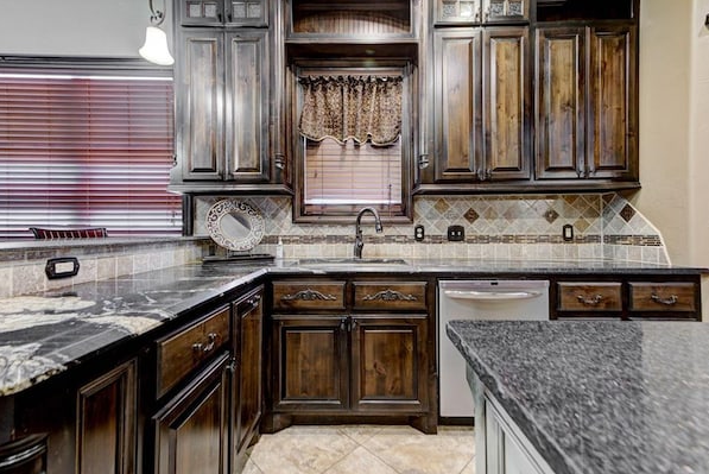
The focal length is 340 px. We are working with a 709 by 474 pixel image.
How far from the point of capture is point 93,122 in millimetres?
2540

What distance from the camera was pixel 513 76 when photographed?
225 cm

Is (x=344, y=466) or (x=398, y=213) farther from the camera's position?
(x=398, y=213)

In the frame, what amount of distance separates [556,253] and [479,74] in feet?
4.75

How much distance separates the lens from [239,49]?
2250mm

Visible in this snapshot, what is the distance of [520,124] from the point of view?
88.9 inches

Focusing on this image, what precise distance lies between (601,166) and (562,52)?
0.81 m

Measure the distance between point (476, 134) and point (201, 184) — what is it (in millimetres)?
1874

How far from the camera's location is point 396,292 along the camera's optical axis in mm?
2016

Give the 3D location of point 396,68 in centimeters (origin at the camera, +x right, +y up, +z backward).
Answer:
(32, 131, -262)

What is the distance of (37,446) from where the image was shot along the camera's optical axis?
59 centimetres

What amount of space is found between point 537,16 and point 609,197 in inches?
56.9

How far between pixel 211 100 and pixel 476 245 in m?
2.16

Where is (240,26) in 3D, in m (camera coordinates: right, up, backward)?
(-0.75, 1.39, -2.24)

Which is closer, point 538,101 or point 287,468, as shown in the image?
point 287,468

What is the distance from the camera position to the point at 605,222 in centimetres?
257

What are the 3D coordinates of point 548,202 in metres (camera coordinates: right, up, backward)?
(1.49, 0.27, -2.61)

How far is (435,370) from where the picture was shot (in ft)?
6.57

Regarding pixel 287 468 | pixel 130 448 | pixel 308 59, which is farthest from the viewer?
pixel 308 59

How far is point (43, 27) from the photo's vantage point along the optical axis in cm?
251

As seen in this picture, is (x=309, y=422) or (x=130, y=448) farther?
(x=309, y=422)

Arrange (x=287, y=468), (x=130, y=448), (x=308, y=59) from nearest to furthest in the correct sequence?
(x=130, y=448)
(x=287, y=468)
(x=308, y=59)

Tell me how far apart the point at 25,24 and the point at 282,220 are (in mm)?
2339
